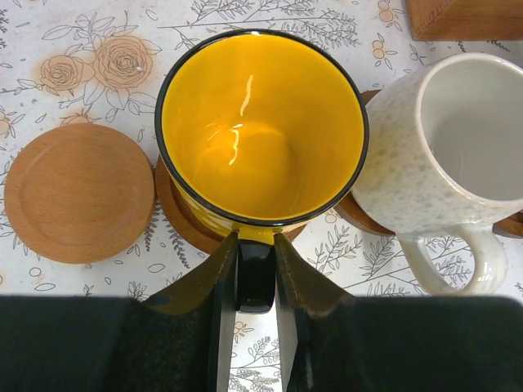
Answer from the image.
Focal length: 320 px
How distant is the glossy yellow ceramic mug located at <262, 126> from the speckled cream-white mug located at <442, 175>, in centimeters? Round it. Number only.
10

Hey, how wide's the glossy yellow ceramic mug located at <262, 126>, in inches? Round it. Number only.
3

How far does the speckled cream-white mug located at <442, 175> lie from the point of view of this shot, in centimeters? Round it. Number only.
14

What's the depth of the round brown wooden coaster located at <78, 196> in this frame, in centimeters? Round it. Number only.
20

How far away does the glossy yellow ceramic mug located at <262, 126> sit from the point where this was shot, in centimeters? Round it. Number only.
19

